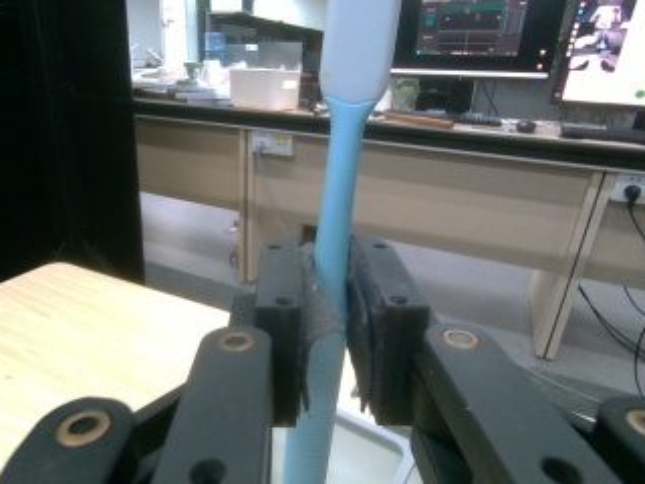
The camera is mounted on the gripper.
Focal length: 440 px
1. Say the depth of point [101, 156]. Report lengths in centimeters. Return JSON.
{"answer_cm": 132}
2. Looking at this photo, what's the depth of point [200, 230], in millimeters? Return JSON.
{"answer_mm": 2422}
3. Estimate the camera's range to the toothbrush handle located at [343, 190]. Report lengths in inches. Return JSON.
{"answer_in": 4}
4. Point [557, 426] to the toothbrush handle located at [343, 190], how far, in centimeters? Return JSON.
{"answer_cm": 5}
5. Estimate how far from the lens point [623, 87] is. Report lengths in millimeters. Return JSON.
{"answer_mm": 1500}
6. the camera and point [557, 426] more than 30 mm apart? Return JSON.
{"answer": true}
